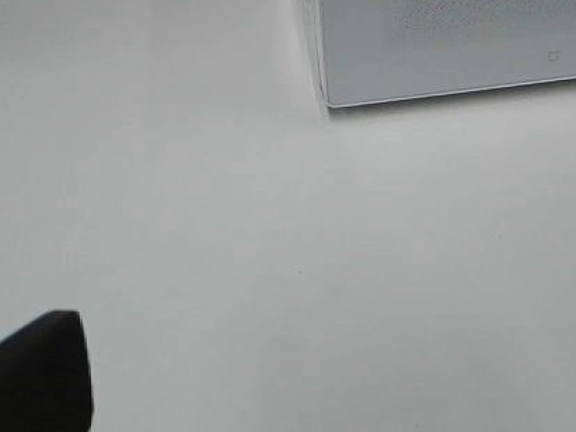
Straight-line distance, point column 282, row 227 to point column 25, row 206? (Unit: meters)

0.185 m

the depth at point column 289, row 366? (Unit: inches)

15.7 in

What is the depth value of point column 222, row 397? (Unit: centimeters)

39.3 cm

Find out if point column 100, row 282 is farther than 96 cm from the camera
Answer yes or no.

no

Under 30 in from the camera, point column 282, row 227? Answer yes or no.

yes

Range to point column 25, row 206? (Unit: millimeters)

507 mm

